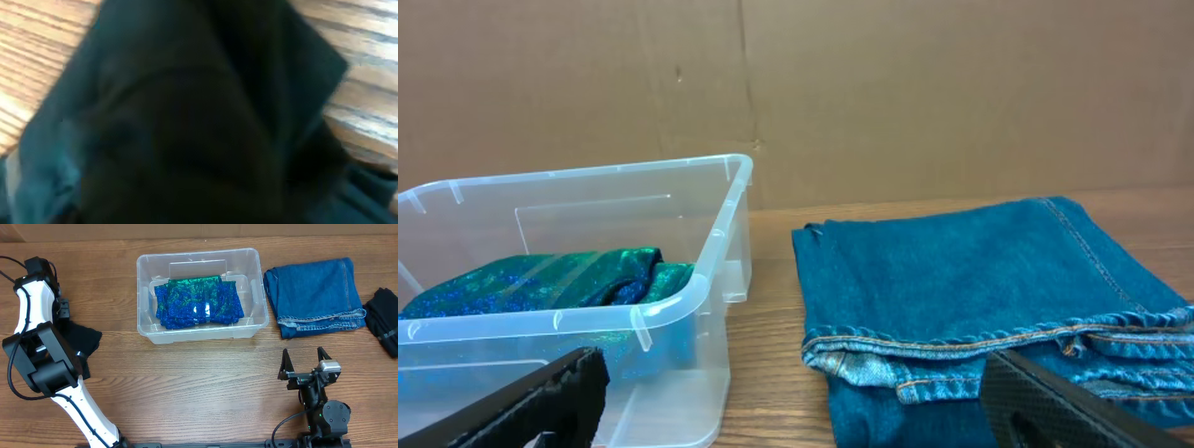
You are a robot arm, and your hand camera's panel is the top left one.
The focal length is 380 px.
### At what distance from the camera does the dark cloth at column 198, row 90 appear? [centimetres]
9.4 centimetres.

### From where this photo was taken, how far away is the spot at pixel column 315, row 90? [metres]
0.109 metres.

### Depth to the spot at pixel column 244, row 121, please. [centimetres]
It's roughly 9.4 centimetres from the lens.

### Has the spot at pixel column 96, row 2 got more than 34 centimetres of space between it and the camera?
No.

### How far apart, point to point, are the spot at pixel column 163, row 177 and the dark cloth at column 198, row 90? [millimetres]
My estimate is 23 millimetres.

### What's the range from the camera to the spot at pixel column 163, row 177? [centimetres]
Looks like 8.6 centimetres.

